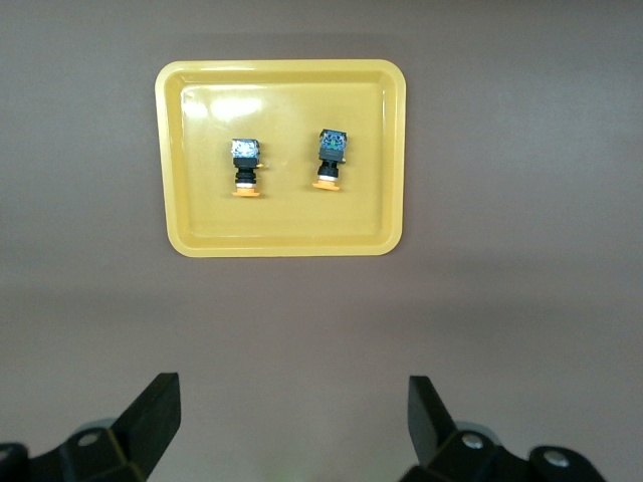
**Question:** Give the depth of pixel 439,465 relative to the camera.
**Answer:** 9.5 centimeters.

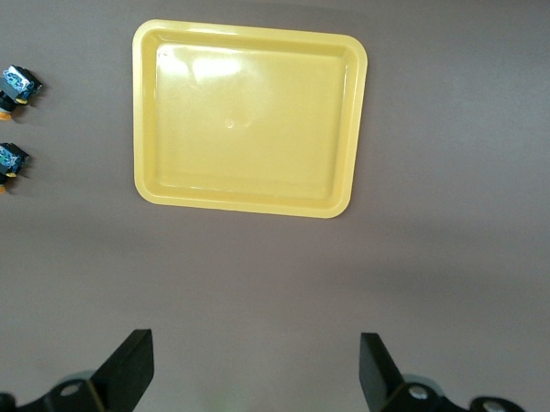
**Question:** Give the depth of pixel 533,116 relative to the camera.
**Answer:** 52.6 centimeters.

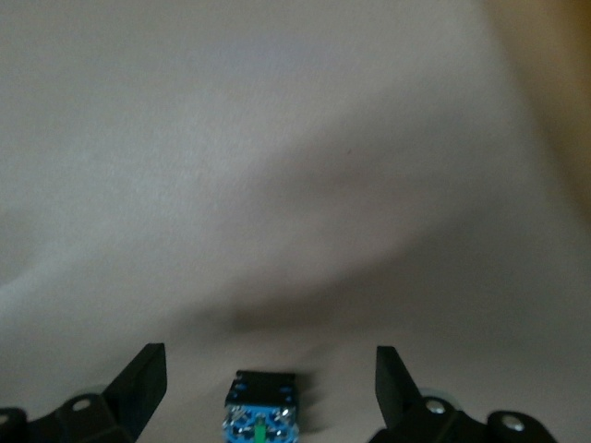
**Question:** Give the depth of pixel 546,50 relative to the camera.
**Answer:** 15.9 centimeters.

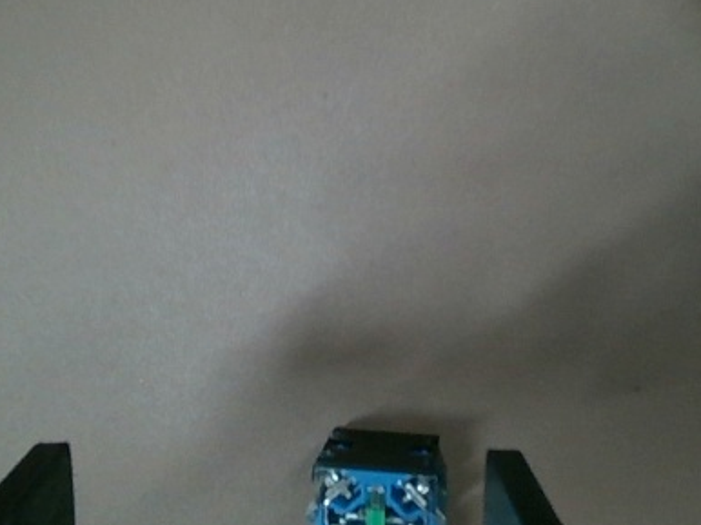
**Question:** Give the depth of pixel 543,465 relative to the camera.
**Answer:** 21.1 centimeters.

